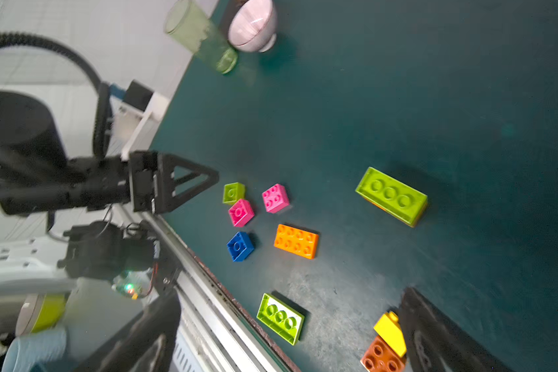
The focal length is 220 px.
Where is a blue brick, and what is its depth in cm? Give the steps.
Pixel: (241, 246)
Endpoints: (234, 236), (245, 257)
Apparent size = sqrt((245 - 234)^2 + (257 - 236)^2) = 24 px
Physical size: about 3.8 cm
Distance from the camera = focal length * physical size / apparent size = 220 * 3.8 / 24 = 34.8 cm
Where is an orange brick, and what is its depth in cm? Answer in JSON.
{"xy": [295, 240], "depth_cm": 31.8}
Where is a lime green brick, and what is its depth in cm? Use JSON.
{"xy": [234, 189], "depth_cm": 40.1}
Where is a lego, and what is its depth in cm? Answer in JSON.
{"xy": [386, 192], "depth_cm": 25.1}
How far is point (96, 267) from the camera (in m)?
0.368
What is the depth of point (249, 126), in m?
0.453
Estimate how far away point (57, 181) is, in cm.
23.9
